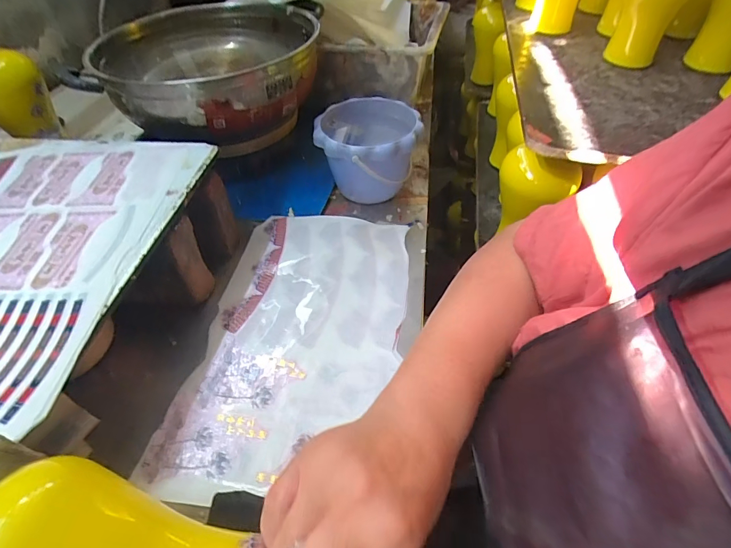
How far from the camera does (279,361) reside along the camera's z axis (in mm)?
454

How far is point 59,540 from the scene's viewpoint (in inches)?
8.51

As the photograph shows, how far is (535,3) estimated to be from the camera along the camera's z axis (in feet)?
2.466

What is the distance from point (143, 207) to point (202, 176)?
0.264ft

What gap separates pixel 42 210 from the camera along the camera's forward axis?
0.444 metres

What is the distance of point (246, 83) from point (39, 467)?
45.3 centimetres

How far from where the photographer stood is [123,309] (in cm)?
50.0

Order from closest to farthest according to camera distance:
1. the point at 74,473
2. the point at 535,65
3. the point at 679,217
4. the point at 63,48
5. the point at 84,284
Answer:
the point at 679,217, the point at 74,473, the point at 84,284, the point at 535,65, the point at 63,48

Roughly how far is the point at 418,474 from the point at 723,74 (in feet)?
2.450

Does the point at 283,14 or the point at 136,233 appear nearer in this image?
the point at 136,233

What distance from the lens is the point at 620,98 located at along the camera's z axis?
54.8 centimetres

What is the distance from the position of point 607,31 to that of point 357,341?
729mm

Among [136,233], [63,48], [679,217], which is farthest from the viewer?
[63,48]

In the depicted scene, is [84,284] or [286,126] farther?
[286,126]

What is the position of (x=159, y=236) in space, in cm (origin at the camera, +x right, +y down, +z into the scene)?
(-20.9, -3.7, 41.1)

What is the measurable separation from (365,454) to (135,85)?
51.9cm

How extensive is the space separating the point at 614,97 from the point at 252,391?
0.597 meters

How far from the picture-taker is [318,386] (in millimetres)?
434

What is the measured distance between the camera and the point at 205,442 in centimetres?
39.8

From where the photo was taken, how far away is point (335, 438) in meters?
0.228

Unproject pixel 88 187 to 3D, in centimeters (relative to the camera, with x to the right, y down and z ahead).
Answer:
(-31.7, -9.9, 46.7)

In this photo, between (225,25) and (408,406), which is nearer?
(408,406)

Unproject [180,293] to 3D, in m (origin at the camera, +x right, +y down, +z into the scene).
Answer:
(-0.240, 0.026, 0.528)
